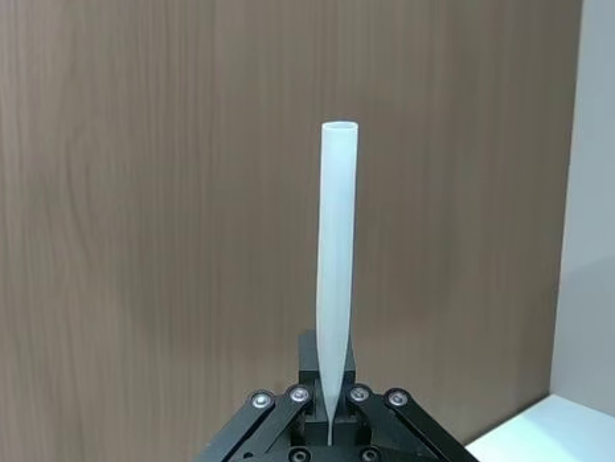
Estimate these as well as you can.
From where the picture was taken, pixel (614,53) is about 27.0 in away.
The picture puts the straw at (336,256) at a depth of 6.3 in.
Looking through the camera, pixel (488,24) is about 23.1 in away.
The z-distance from the camera to pixel (568,13) is 27.4 in.
The estimated depth of pixel (164,122) from the camera is 14.1 in.
The distance from the camera to pixel (265,211) is 16.7 in.
The picture puts pixel (114,160) at a depth of 13.4 in.
As the crow flies, pixel (568,13) to pixel (364,352) is 21.1 in.
